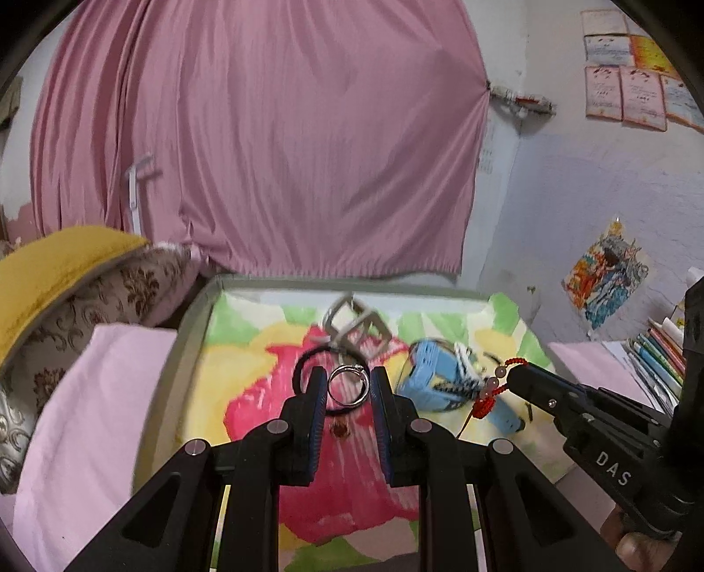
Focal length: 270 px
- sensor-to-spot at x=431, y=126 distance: 902 millimetres.
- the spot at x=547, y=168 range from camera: 825 millimetres.
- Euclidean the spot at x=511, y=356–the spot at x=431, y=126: 1037 millimetres.
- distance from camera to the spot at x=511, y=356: 267 millimetres.
